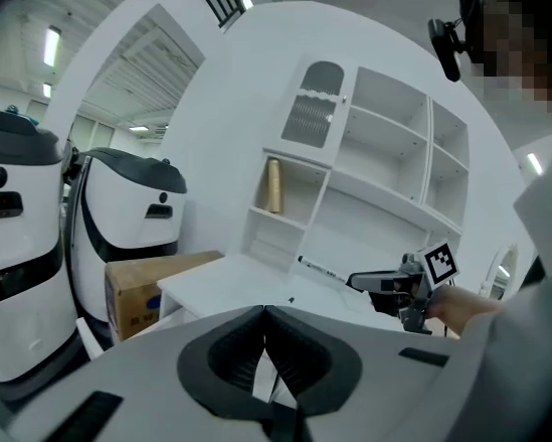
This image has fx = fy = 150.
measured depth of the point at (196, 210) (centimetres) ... 101
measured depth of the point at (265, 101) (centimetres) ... 93
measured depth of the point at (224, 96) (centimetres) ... 101
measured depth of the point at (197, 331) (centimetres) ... 6
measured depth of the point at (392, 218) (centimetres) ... 76
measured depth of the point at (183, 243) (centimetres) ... 102
